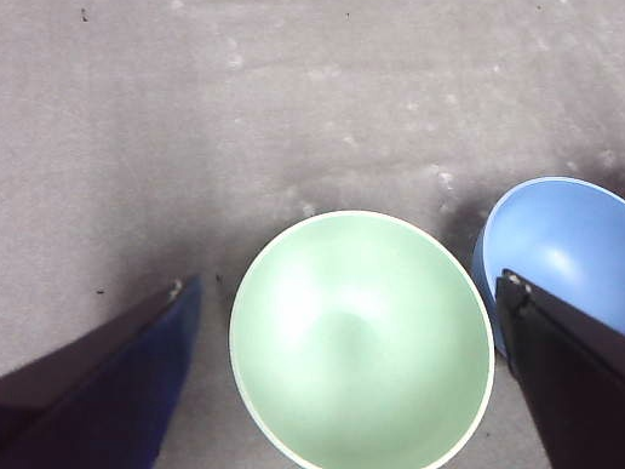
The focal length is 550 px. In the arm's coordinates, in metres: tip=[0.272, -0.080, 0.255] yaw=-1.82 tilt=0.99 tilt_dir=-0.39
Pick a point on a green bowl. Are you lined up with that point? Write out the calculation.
Green bowl: pixel (362, 342)
Going straight down, the gripper lands at: (280, 433)
Gap right in the picture ≈ 0.057 m
Gap up in the picture ≈ 0.070 m
Picture right, in the arm's axes = (cos(yaw), sin(yaw)) = (cos(-1.82), sin(-1.82)) = (-0.247, -0.969)
Picture up, in the arm's axes = (-sin(yaw), cos(yaw)) = (0.969, -0.247)
Move = gap right * picture right + gap up * picture up = 0.057 * (-0.247, -0.969) + 0.070 * (0.969, -0.247) = (0.054, -0.073) m
Target = tip + move = (0.272, -0.080) + (0.054, -0.073) = (0.326, -0.153) m
Length of the move = sqrt(0.054^2 + (-0.073)^2) = 0.091 m
Lined up (within 0.02 m)? 0.091 >= 0.02, so no
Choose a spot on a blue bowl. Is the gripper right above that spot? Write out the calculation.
Blue bowl: pixel (585, 261)
Going straight down, the gripper lands at: (280, 433)
Gap right in the picture ≈ 0.228 m
Gap up in the picture ≈ 0.137 m
Picture right, in the arm's axes = (cos(yaw), sin(yaw)) = (cos(-1.82), sin(-1.82)) = (-0.247, -0.969)
Picture up, in the arm's axes = (-sin(yaw), cos(yaw)) = (0.969, -0.247)
Move = gap right * picture right + gap up * picture up = 0.228 * (-0.247, -0.969) + 0.137 * (0.969, -0.247) = (0.076, -0.255) m
Target = tip + move = (0.272, -0.080) + (0.076, -0.255) = (0.348, -0.335) m
Length of the move = sqrt(0.076^2 + (-0.255)^2) = 0.266 m
Lined up (within 0.02 m)? 0.266 >= 0.02, so no
